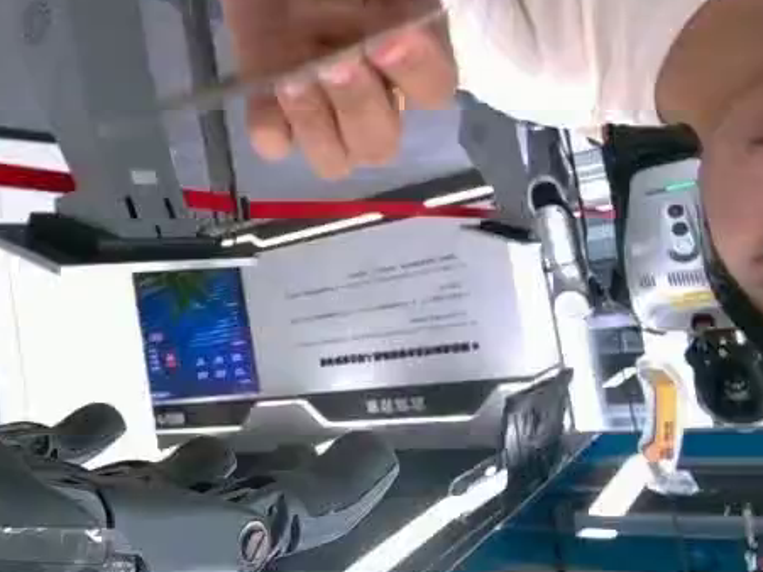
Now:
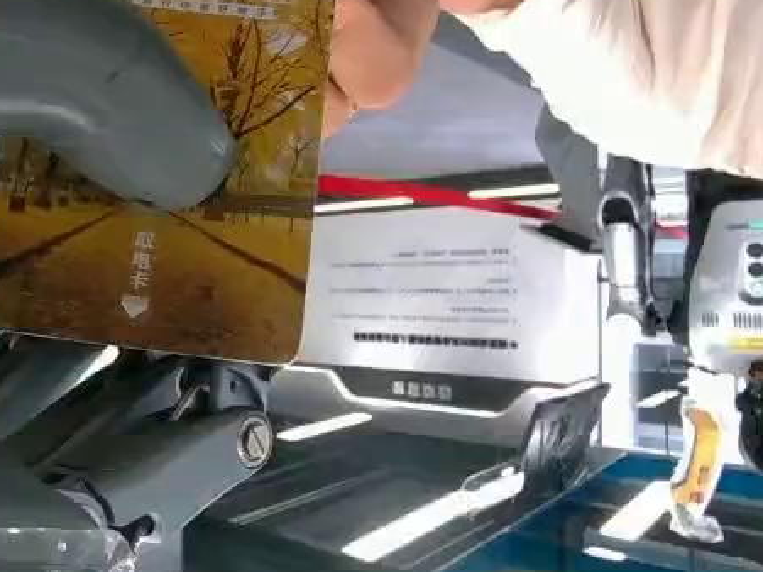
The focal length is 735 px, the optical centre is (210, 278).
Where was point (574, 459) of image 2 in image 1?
[551, 447]
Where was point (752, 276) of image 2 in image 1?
[676, 236]
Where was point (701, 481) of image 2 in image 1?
[668, 437]
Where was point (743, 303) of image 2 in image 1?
[675, 263]
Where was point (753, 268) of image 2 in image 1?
[676, 228]
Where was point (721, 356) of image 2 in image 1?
[664, 315]
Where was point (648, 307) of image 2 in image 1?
[590, 280]
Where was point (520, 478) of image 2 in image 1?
[503, 474]
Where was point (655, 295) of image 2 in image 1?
[594, 268]
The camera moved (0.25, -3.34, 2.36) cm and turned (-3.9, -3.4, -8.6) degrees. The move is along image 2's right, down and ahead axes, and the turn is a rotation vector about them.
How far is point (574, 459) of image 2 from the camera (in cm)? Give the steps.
Match in image 1: (551, 447)
Lens distortion: small
Without the rotation = (551, 447) rotated by (3.9, 3.4, 8.6) degrees = (573, 452)
Parallax in y = 452 - 459 = -7 px, too small to triangulate
Depth ≈ 467.3 cm
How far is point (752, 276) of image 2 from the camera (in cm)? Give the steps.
Match in image 1: (676, 236)
Lens distortion: small
Without the rotation = (676, 236) rotated by (3.9, 3.4, 8.6) degrees = (746, 260)
Parallax in y = 260 - 276 = -16 px
Pixels from centre = 260 - 278 = -18 px
Depth = (focal length · move down - pixels from centre · move ahead) / parallax = (735 · (-3.34) - (-18) · 2.36) / (-16) = (-2454.9 - (-42.48)) / (-16) = -2412.42 / (-16) = 150.8 cm
